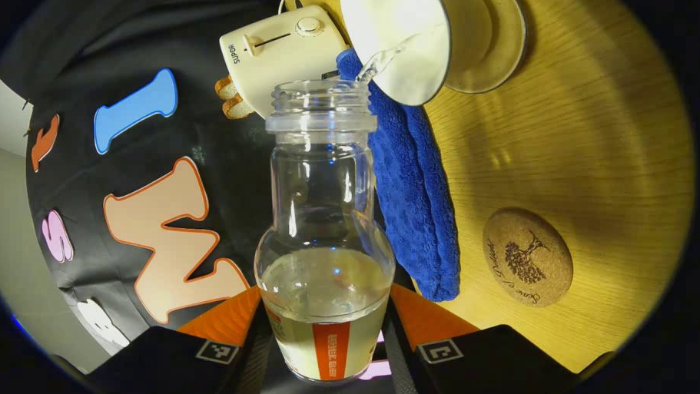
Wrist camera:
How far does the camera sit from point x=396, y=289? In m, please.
approx. 0.130 metres
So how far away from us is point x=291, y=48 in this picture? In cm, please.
approx. 23.1 centimetres
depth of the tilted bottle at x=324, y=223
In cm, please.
approx. 8.6 centimetres
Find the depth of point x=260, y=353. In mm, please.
approx. 83 millimetres
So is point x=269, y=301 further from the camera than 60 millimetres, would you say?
yes
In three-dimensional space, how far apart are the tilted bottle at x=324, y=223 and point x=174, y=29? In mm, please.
approx. 730 millimetres
